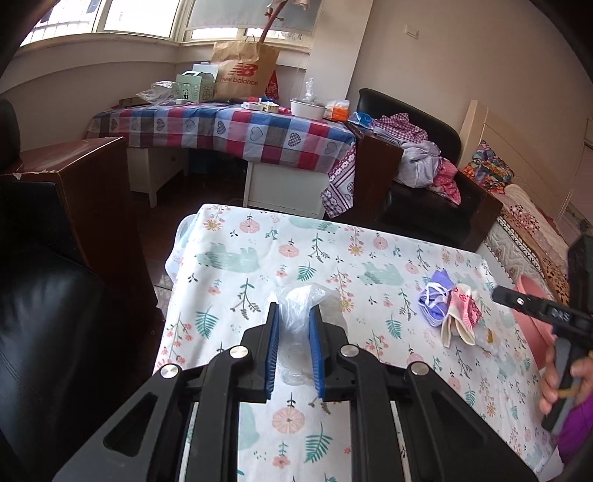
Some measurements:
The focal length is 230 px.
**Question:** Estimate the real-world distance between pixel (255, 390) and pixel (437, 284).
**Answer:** about 0.261 m

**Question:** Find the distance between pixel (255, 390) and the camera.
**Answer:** about 0.065 m

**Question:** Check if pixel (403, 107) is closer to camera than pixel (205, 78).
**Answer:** no

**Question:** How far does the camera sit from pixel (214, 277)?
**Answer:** about 0.209 m

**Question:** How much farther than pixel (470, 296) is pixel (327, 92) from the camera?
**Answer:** about 0.927 m

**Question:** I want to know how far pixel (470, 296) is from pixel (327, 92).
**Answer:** about 1.382 m

